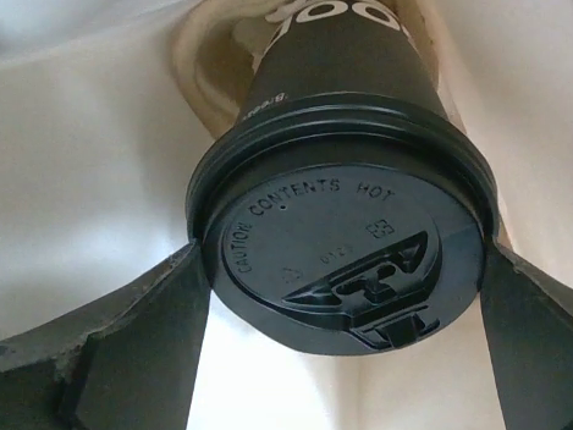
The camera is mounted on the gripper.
lens-to-spot at (163, 279) distance:
12 cm
depth to the spot at (306, 211):
13 cm
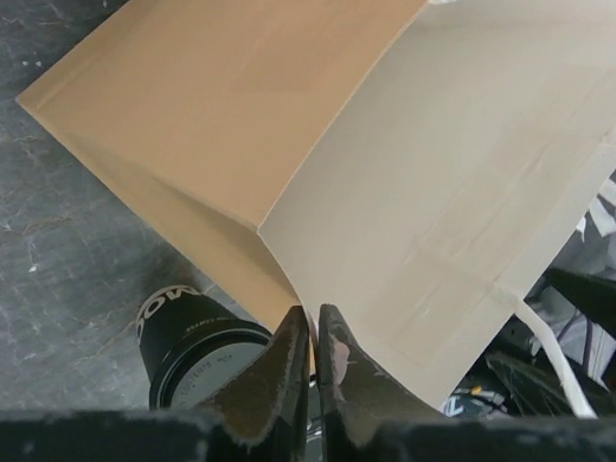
lens-to-spot at (83, 242) distance:
36 cm
depth to the spot at (520, 384):
33 cm
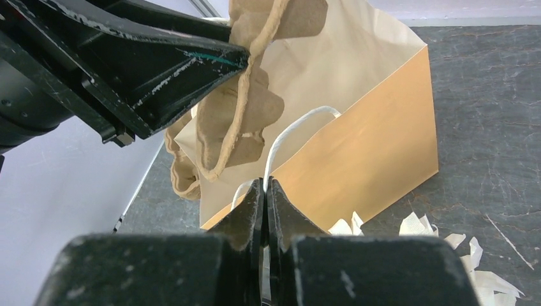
lens-to-spot at (257, 30) distance:
17 cm
depth to the spot at (279, 191):
12 cm
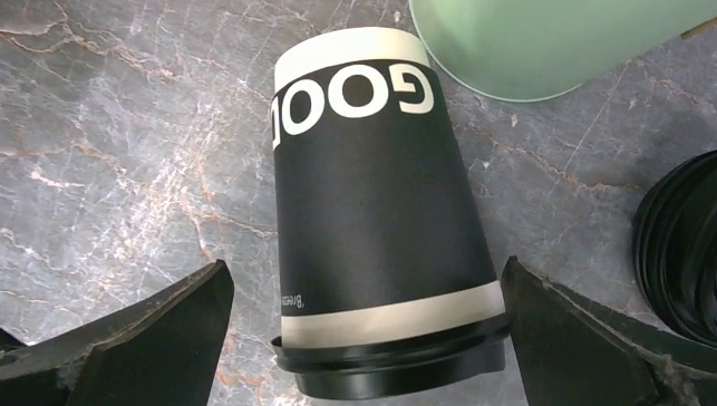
lens-to-spot at (366, 386) distance:
14 cm
depth to the spot at (665, 155):
23 cm
